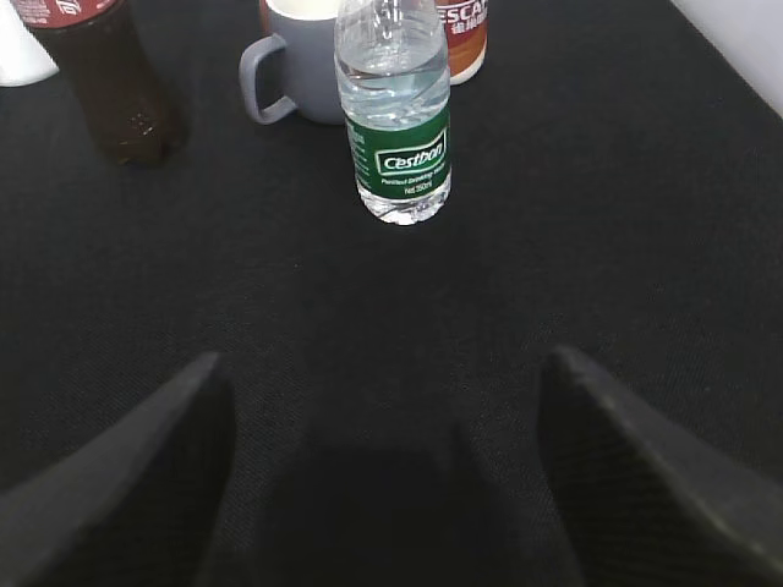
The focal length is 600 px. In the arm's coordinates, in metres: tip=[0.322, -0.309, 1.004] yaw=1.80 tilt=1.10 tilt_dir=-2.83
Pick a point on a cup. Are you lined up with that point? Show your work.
Cup: pixel (300, 25)
Where the gripper would land if it went straight down: (435, 542)
Gap right in the image ≈ -0.046 m
Gap up in the image ≈ 0.222 m
Image right, in the arm's axes = (cos(yaw), sin(yaw)) = (cos(1.80), sin(1.80)) = (-0.227, 0.974)
Image up, in the arm's axes = (-sin(yaw), cos(yaw)) = (-0.974, -0.227)
Move = gap right × image right + gap up × image up = -0.046 × (-0.227, 0.974) + 0.222 × (-0.974, -0.227) = (-0.206, -0.095) m
Goal = tip + move = (0.322, -0.309) + (-0.206, -0.095) = (0.116, -0.404) m
Length of the move = √((-0.206)² + (-0.095)²) = 0.227 m
Lined up (within 0.02 m)? 0.227 ≥ 0.02, so no
